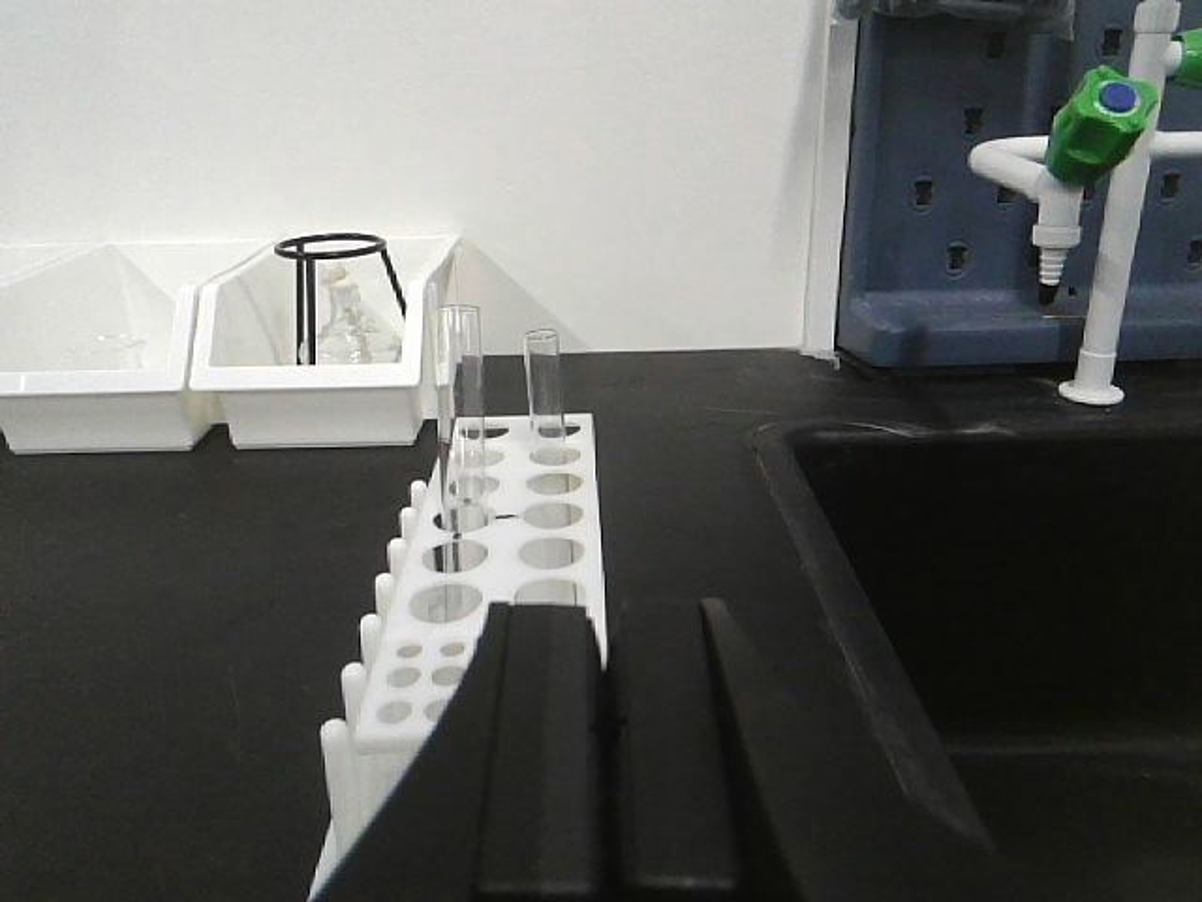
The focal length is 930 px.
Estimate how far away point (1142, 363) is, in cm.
76.9
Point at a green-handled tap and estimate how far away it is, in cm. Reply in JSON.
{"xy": [1099, 123], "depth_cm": 45.4}
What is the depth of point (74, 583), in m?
0.501
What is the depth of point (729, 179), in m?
0.809
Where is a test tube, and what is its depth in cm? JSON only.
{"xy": [545, 393], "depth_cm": 38.8}
